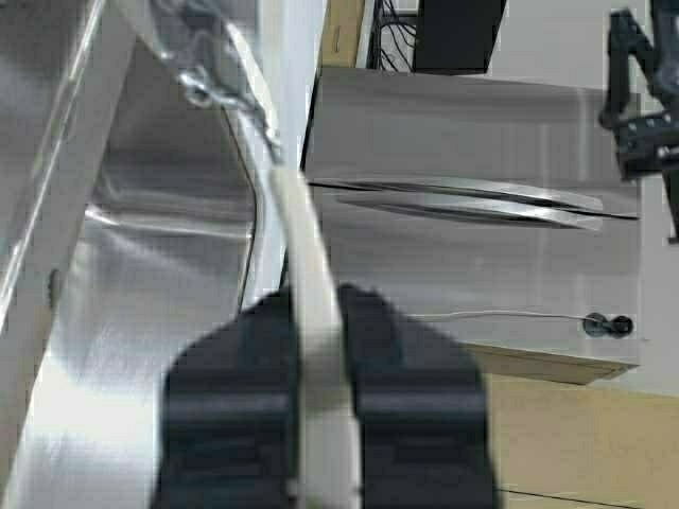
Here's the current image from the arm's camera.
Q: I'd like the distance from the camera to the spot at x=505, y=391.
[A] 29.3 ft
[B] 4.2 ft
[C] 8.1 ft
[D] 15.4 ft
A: [B] 4.2 ft
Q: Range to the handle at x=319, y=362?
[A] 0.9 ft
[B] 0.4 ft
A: [B] 0.4 ft
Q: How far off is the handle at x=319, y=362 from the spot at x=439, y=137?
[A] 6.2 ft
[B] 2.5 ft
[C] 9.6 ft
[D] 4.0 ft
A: [D] 4.0 ft
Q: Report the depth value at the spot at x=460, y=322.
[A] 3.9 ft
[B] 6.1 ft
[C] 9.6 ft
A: [A] 3.9 ft
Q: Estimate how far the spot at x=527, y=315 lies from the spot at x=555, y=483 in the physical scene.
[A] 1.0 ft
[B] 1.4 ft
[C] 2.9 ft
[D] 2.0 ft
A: [A] 1.0 ft
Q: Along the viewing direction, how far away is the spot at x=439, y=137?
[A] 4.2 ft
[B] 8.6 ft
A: [A] 4.2 ft
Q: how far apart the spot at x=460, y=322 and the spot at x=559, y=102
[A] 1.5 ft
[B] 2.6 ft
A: [A] 1.5 ft
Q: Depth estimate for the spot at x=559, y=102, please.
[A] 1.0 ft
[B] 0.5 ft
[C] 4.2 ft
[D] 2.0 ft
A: [C] 4.2 ft
